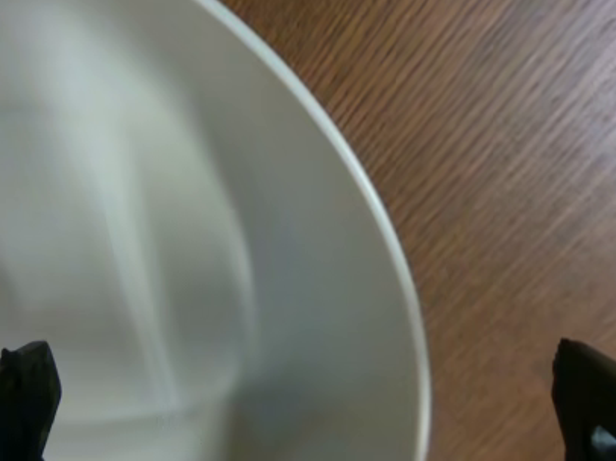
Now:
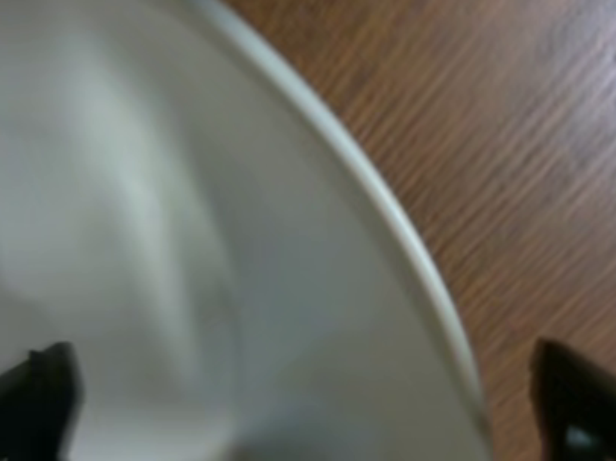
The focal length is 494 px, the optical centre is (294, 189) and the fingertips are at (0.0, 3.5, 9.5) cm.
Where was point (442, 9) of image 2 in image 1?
[400, 25]
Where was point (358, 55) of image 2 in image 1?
[337, 58]
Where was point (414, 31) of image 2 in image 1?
[380, 41]
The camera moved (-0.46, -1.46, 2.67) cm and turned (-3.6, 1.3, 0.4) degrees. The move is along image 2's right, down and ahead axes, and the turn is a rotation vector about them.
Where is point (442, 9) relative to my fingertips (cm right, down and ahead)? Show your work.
In image 1: (400, 25)
Lens distortion: small
Without the rotation = (400, 25) rotated by (3.6, -1.3, -0.4) degrees = (389, -10)
Disparity in x = 389 − 442 = -53 px
Pixels from centre = 389 − 294 = 95 px
Depth = (focal length × move right − pixels from centre × move ahead) / disparity = (494 × (-0.46) − 95 × 2.67) / (-53) = (-227.24 − 253.65) / (-53) = -480.89 / (-53) = 9.1 cm
Right of the camera = (x − centre x) × depth / focal length = (442 − 294) × 9.1 / 494 = 2.7 cm
Down from the camera = (y − centre y) × depth / focal length = (9 − 189) × 9.1 / 494 = -3.3 cm
From the fingertips = (right, down, depth) − fingertips = (2.7, -3.3, 9.1) − (0.0, 3.5, 9.5) = (2.7, -6.8, -0.4) cm
Would closing now pinch that exact spot? no
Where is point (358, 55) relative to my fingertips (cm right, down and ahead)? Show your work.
In image 1: (337, 58)
Lens distortion: small
Without the rotation = (337, 58) rotated by (3.6, -1.3, -0.4) degrees = (325, 24)
Disparity in x = 325 − 358 = -33 px
Pixels from centre = 325 − 294 = 31 px
Depth = (focal length × move right − pixels from centre × move ahead) / disparity = (494 × (-0.46) − 31 × 2.67) / (-33) = (-227.24 − 82.77) / (-33) = -310.01 / (-33) = 9.4 cm
Right of the camera = (x − centre x) × depth / focal length = (358 − 294) × 9.4 / 494 = 1.2 cm
Down from the camera = (y − centre y) × depth / focal length = (55 − 189) × 9.4 / 494 = -2.5 cm
From the fingertips = (right, down, depth) − fingertips = (1.2, -2.5, 9.4) − (0.0, 3.5, 9.5) = (1.2, -6.0, -0.1) cm
Would closing now pinch that exact spot? no
